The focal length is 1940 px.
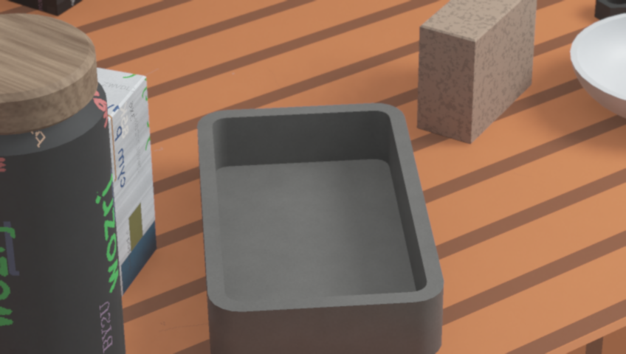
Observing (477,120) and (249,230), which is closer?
(249,230)

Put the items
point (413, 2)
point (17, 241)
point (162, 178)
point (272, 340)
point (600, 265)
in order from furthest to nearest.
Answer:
point (413, 2)
point (162, 178)
point (600, 265)
point (272, 340)
point (17, 241)

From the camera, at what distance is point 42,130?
2.011 feet

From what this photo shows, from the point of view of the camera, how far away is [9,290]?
0.637 meters

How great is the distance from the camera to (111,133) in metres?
0.728

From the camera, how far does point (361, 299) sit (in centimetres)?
71.9

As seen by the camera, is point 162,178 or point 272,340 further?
point 162,178

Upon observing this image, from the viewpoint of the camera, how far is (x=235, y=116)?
83.1cm

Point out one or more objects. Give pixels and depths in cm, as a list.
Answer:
- tray (317, 233): 80.0 cm

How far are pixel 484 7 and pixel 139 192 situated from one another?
0.191 m

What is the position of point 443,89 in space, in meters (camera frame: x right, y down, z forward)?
(0.058, -0.039, 0.856)

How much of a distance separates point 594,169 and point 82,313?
11.13 inches

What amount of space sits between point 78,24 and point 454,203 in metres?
0.240

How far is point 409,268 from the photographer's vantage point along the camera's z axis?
0.778 metres

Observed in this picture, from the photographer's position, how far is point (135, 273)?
77.7cm

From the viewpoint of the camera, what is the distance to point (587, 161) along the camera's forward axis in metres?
0.851

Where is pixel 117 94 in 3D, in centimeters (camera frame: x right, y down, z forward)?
(-7.5, -3.2, 73.9)

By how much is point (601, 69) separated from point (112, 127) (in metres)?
0.275
